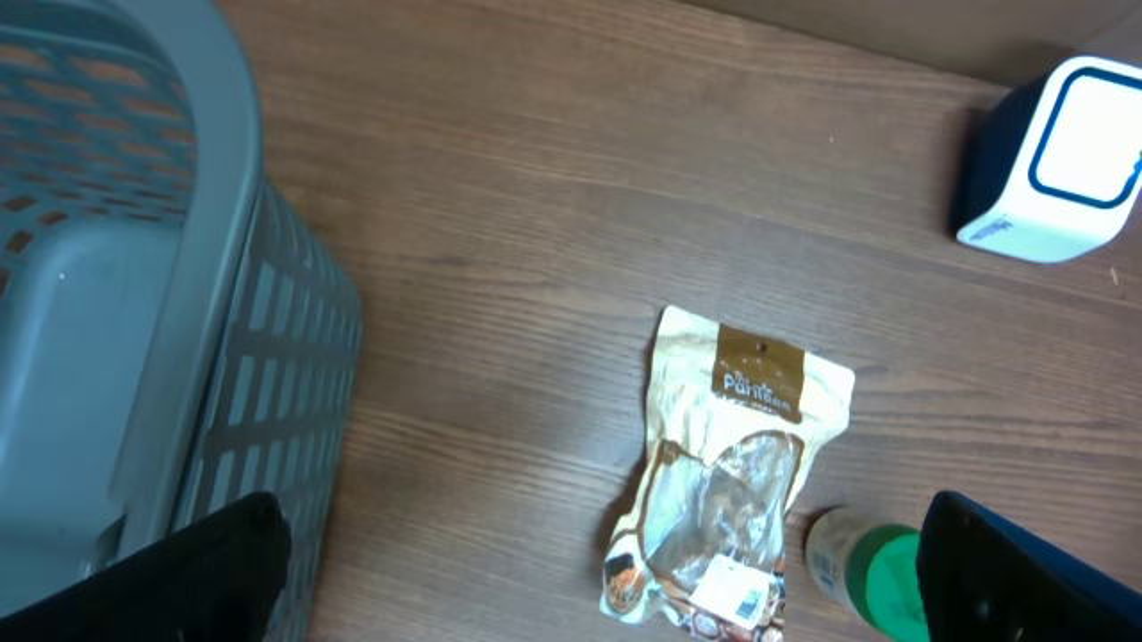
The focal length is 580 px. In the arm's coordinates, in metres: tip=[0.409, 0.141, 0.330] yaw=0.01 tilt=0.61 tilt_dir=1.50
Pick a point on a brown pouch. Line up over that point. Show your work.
Brown pouch: at (732, 468)
Spot straight below the gripper: (544, 435)
Gap right in the picture ≈ 0.134 m
Gap up in the picture ≈ -0.021 m
Picture right, in the arm's axes = (cos(yaw), sin(yaw)) = (cos(0.01), sin(0.01)) = (1.000, 0.010)
Picture up, in the arm's axes = (-sin(yaw), cos(yaw)) = (-0.010, 1.000)
Move = gap right * picture right + gap up * picture up = 0.134 * (1.000, 0.010) + (-0.021) * (-0.010, 1.000) = (0.134, -0.020) m
New position = tip + move = (0.409, 0.141) + (0.134, -0.020) = (0.543, 0.121) m
Distance to move = sqrt(0.134^2 + (-0.020)^2) = 0.135 m
Lined up to begin with (within 0.02 m)? 0.135 >= 0.02, so no
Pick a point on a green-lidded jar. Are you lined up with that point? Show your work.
Green-lidded jar: at (878, 573)
Spot straight below the gripper: (544, 435)
Gap right in the picture ≈ 0.199 m
Gap up in the picture ≈ -0.076 m
Picture right, in the arm's axes = (cos(yaw), sin(yaw)) = (cos(0.01), sin(0.01)) = (1.000, 0.010)
Picture up, in the arm's axes = (-sin(yaw), cos(yaw)) = (-0.010, 1.000)
Move = gap right * picture right + gap up * picture up = 0.199 * (1.000, 0.010) + (-0.076) * (-0.010, 1.000) = (0.200, -0.074) m
New position = tip + move = (0.409, 0.141) + (0.200, -0.074) = (0.609, 0.067) m
Distance to move = sqrt(0.200^2 + (-0.074)^2) = 0.213 m
Lined up (within 0.02 m)? 0.213 >= 0.02, so no
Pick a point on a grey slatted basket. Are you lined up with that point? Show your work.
Grey slatted basket: at (124, 304)
Spot straight below the gripper: (544, 435)
Gap right in the picture ≈ -0.300 m
Gap up in the picture ≈ 0.088 m
Picture right, in the arm's axes = (cos(yaw), sin(yaw)) = (cos(0.01), sin(0.01)) = (1.000, 0.010)
Picture up, in the arm's axes = (-sin(yaw), cos(yaw)) = (-0.010, 1.000)
Move = gap right * picture right + gap up * picture up = -0.300 * (1.000, 0.010) + 0.088 * (-0.010, 1.000) = (-0.301, 0.085) m
New position = tip + move = (0.409, 0.141) + (-0.301, 0.085) = (0.108, 0.226) m
Distance to move = sqrt((-0.301)^2 + 0.085^2) = 0.313 m
Lined up (within 0.02 m)? 0.313 >= 0.02, so no
